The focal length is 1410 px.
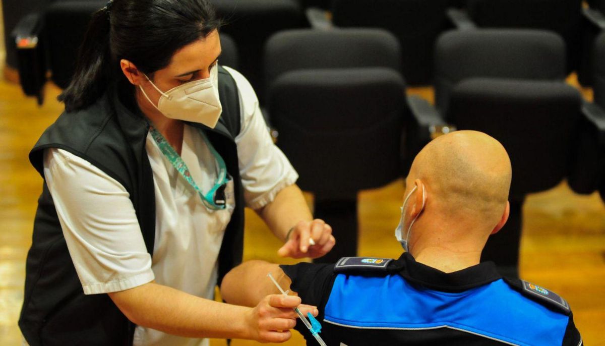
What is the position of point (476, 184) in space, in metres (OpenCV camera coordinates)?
(0.31, 0.02, 2.48)

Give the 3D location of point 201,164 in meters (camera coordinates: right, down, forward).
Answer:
(-0.23, -0.02, 3.20)

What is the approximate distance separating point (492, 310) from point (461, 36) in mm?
4089

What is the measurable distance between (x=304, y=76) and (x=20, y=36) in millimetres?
1658

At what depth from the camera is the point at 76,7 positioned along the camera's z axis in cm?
641

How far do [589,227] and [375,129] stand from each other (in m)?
1.72

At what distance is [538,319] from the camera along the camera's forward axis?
2.37 meters

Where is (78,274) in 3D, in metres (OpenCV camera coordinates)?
(-0.45, 0.21, 2.86)

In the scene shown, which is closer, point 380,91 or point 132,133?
point 132,133

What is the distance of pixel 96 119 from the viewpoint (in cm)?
281

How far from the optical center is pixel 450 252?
8.27 ft

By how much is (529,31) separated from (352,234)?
52.7 inches

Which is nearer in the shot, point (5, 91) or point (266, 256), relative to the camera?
point (266, 256)

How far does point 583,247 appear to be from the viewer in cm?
647

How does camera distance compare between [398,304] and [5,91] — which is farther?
[5,91]

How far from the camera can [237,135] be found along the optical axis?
3.28 metres

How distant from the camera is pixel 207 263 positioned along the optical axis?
10.9 feet

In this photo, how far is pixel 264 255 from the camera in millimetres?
6082

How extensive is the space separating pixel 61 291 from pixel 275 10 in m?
4.06

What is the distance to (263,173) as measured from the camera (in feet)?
11.3

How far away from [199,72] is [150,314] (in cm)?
50

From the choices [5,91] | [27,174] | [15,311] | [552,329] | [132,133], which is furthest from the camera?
[5,91]

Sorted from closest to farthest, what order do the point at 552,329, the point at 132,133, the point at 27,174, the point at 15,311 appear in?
1. the point at 552,329
2. the point at 132,133
3. the point at 15,311
4. the point at 27,174
